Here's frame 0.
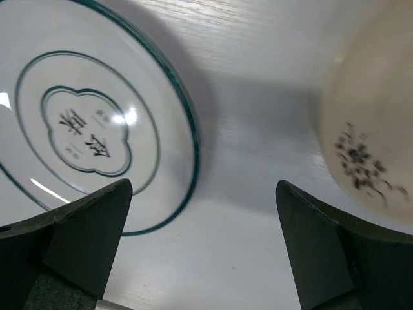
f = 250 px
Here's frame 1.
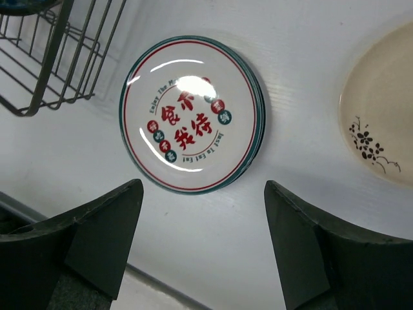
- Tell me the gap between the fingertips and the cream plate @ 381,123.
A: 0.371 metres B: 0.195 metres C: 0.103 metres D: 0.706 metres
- B
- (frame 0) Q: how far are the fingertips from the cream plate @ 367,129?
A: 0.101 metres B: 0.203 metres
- A
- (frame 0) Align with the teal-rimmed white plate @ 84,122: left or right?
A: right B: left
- B
